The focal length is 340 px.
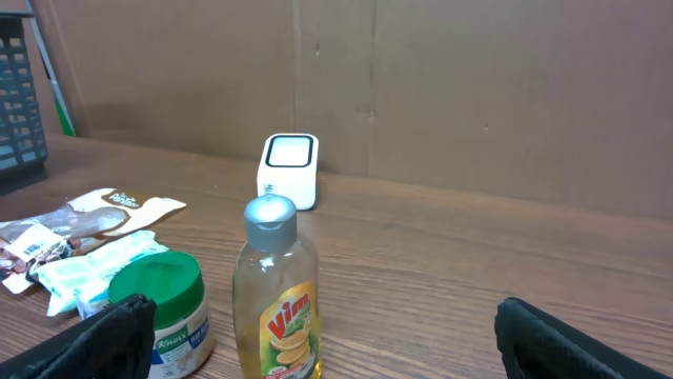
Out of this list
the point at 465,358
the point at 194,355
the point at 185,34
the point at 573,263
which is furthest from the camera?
the point at 185,34

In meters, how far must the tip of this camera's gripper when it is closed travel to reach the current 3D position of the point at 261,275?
0.120

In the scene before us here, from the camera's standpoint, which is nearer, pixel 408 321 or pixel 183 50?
pixel 408 321

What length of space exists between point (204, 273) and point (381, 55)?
424 mm

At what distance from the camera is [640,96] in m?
0.466

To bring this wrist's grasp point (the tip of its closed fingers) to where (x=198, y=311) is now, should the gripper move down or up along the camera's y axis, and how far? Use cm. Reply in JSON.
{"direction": "down", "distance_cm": 6.1}

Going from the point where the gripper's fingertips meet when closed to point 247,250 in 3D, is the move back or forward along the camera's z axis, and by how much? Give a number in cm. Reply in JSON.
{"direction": "forward", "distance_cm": 11.5}

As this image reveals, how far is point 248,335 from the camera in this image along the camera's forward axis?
22.0cm

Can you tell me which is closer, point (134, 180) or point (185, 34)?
point (134, 180)

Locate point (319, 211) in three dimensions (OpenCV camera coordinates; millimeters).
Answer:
(-22, 36, 533)

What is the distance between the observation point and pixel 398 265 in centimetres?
41.0

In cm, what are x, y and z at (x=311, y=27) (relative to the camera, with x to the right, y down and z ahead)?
(-3.7, -27.3, 58.0)

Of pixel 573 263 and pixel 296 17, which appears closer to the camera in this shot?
pixel 573 263

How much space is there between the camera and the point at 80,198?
0.500 meters

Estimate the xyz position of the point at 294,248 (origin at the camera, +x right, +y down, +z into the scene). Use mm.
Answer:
(-24, 38, 211)

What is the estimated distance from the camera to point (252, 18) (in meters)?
0.611

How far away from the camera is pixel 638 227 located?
1.609 feet

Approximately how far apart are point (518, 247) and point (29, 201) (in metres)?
0.748

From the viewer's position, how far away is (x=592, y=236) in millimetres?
469

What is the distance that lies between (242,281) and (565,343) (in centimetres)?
17.8

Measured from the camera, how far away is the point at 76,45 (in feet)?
2.606

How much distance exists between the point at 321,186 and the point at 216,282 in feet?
0.910

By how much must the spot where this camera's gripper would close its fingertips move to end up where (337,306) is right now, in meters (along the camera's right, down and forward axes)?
(0.004, 0.087, 0.253)

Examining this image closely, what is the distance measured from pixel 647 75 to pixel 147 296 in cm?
63.7

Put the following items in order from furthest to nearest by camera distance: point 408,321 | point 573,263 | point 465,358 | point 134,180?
1. point 134,180
2. point 573,263
3. point 408,321
4. point 465,358

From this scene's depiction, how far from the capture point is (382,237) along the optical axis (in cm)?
46.6

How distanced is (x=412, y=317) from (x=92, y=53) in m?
0.899
